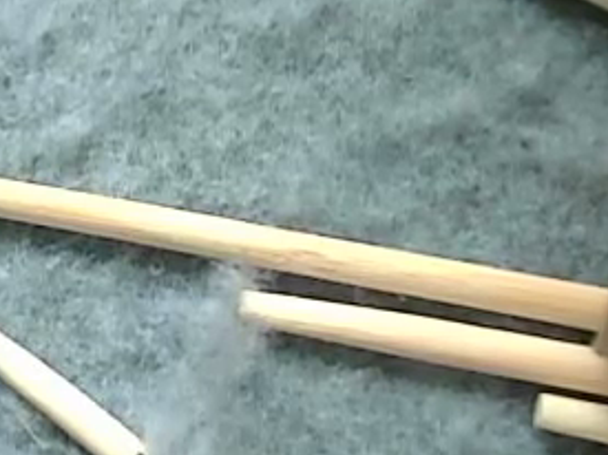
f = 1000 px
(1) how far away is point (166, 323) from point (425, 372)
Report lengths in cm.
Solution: 4 centimetres.
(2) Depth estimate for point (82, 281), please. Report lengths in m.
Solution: 0.14 metres.
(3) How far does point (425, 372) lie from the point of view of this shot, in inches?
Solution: 5 inches.
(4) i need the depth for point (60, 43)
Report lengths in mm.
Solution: 152 millimetres.
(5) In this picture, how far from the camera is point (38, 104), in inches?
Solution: 6 inches.
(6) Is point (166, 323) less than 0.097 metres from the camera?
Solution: No.
